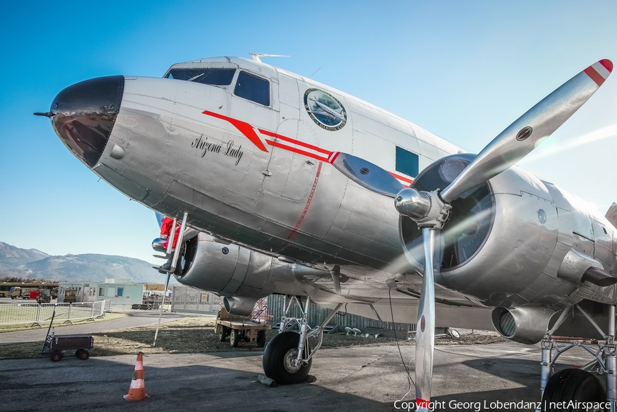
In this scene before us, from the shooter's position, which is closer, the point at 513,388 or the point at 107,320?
the point at 513,388

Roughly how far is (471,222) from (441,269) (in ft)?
2.24

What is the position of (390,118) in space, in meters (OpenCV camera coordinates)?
(1.50, -1.60, 7.54)

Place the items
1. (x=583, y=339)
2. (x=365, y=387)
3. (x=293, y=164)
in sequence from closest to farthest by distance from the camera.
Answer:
1. (x=293, y=164)
2. (x=583, y=339)
3. (x=365, y=387)

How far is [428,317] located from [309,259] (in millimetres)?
2520

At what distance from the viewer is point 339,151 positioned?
6215 mm

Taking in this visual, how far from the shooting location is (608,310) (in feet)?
20.7

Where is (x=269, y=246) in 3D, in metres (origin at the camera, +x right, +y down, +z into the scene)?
(-0.61, 0.64, 6.45)

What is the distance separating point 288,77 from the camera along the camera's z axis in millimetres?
6641

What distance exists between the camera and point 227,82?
239 inches

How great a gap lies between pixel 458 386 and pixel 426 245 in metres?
6.27

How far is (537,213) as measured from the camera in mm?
4910

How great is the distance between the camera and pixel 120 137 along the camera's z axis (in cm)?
512

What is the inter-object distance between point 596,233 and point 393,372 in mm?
6992

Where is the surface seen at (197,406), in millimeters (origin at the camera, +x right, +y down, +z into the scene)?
(-1879, 3372, 6926)

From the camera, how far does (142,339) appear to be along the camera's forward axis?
16969 millimetres

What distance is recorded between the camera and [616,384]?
550cm

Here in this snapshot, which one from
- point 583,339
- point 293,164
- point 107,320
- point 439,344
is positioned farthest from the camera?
point 107,320

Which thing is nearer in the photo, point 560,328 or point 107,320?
point 560,328

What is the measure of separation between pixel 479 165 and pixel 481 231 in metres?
0.79

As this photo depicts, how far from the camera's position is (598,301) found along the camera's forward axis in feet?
19.1

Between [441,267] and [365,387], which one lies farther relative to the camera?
[365,387]

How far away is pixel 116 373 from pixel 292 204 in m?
7.17
